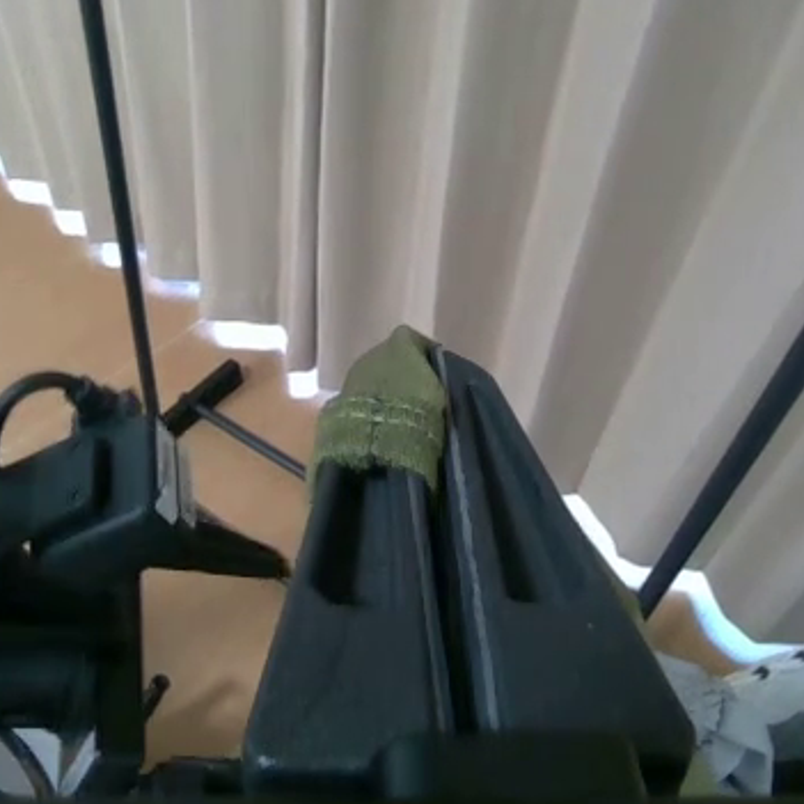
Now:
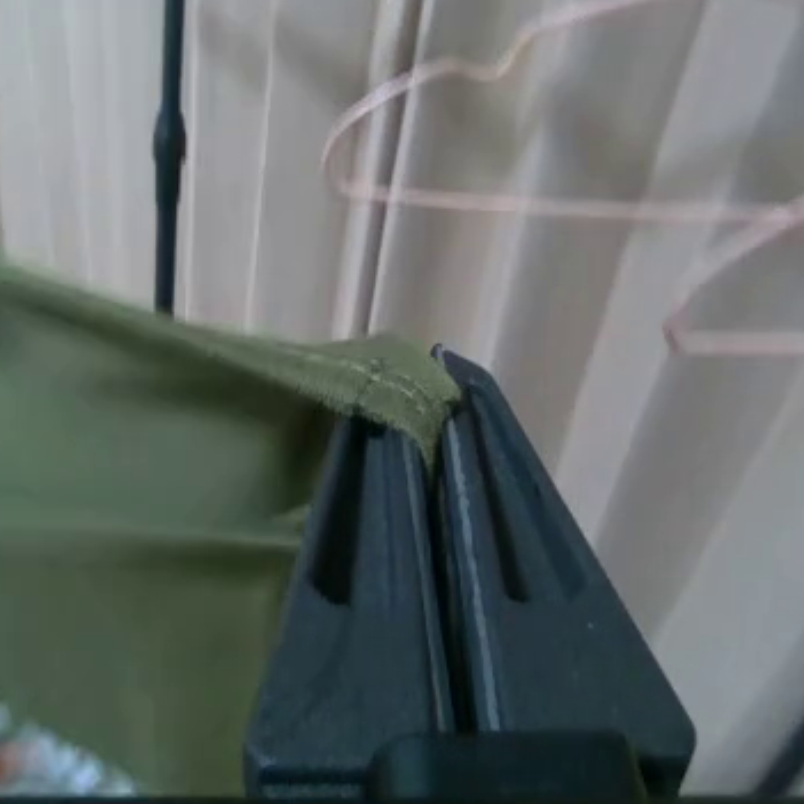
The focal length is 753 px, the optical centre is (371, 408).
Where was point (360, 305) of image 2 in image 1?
[314, 36]
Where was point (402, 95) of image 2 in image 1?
out of view
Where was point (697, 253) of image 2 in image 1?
out of view
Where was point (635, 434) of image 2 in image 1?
[616, 139]
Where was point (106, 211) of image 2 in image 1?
out of view
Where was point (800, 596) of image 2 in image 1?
[783, 288]
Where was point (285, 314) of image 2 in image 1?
[234, 61]
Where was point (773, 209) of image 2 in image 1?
out of view
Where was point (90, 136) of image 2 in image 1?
out of view
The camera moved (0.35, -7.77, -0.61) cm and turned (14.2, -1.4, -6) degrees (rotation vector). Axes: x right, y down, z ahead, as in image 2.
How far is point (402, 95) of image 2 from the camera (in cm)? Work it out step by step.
In image 1: out of view, so can't triangulate
Estimated depth ~ 77.8 cm
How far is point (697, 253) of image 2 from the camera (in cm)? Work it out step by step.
In image 1: out of view, so can't triangulate
Estimated depth ~ 68.6 cm
